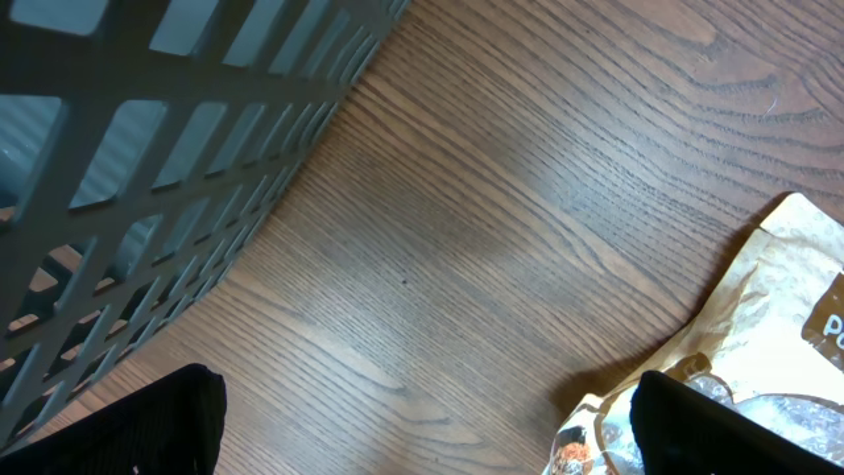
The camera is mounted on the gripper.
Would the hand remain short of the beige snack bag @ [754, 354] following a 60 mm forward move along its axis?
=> Yes
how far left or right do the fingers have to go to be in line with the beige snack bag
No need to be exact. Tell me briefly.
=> About 182 mm right, I think.
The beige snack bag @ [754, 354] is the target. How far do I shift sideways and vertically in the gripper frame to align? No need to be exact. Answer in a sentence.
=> Move 182 mm right and 86 mm down.
